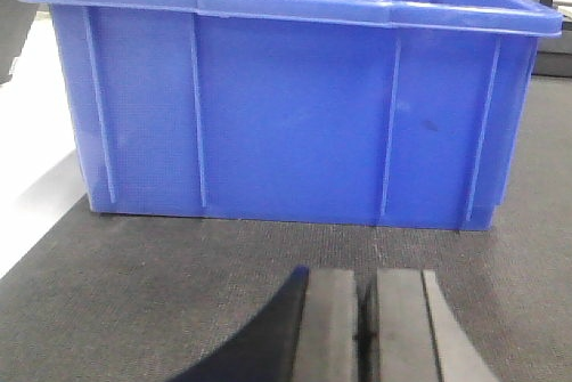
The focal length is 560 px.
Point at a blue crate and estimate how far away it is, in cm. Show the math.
Location: (296, 97)
Endpoints: (64, 77), (524, 99)
Size in pixels = √((524 - 64)² + (99 - 77)²) = 461 px
Real size ≈ 31.4 cm
Depth = focal length · real size / size in pixels = 560 · 31.4 / 461 = 38.1 cm
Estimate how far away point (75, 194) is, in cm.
46.5
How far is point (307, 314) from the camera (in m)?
0.100
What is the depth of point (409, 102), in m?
0.394
